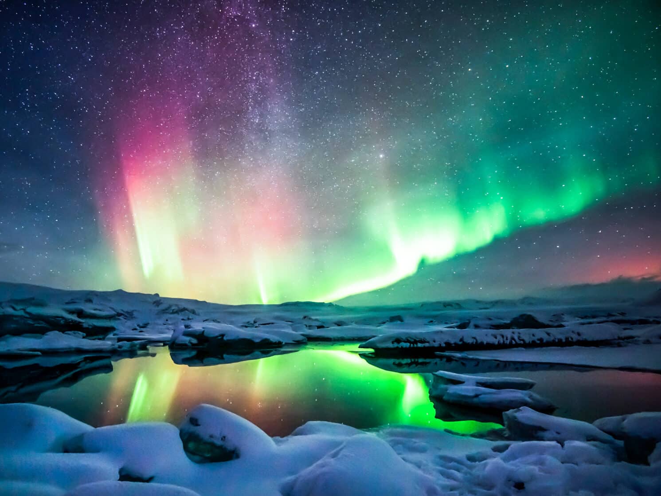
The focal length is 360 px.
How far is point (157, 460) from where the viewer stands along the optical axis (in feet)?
12.3

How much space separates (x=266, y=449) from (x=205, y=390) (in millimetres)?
7377

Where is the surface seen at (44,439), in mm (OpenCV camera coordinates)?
(-3157, 2121, 3932)

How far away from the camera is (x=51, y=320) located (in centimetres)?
2779

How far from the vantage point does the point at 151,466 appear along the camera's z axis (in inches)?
145

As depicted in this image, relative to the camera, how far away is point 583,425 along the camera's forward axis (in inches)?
211

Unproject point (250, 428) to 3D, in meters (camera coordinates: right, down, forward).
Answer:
(-0.98, 2.21, 4.37)

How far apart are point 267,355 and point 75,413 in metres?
13.1

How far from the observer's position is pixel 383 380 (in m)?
12.1

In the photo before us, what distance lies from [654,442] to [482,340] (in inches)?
698

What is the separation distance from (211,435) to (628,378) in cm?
1265

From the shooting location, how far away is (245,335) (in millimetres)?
23871

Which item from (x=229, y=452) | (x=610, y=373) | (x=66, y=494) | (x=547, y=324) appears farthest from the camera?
(x=547, y=324)

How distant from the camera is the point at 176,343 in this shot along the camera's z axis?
80.5 ft

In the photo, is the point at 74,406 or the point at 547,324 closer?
the point at 74,406

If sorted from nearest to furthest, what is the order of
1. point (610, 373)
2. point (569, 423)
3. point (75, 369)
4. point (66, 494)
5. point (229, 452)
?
point (66, 494), point (229, 452), point (569, 423), point (610, 373), point (75, 369)

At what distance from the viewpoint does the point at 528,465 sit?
13.4 feet

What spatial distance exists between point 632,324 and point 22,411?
121 feet

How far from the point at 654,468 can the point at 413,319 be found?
4411 cm

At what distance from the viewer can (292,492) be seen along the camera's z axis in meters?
3.38

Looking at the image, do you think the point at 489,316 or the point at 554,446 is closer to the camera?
the point at 554,446

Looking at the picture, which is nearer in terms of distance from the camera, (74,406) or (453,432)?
(453,432)

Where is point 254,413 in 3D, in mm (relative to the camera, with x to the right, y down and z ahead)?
(-1673, 3637, 7816)
